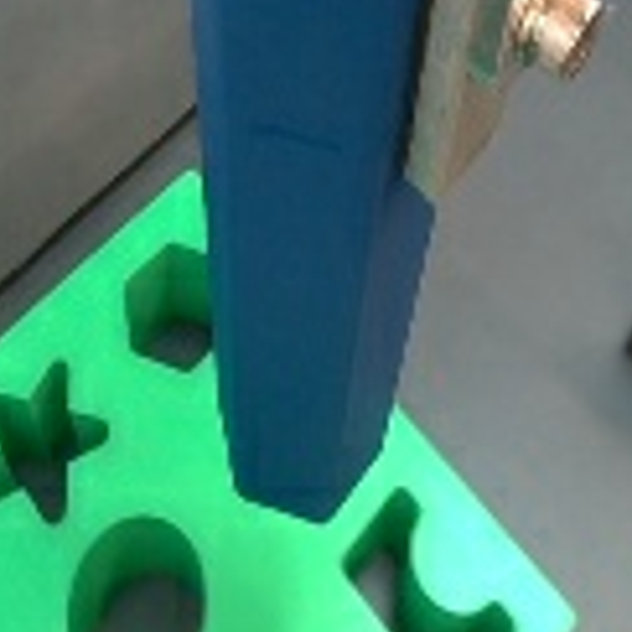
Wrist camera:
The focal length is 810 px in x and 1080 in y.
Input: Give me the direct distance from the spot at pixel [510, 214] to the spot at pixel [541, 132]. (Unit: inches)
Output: 2 inches
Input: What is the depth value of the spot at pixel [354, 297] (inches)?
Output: Maybe 6 inches.
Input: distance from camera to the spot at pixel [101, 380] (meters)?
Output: It's roughly 0.35 meters from the lens.
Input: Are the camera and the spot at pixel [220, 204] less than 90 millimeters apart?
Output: No.
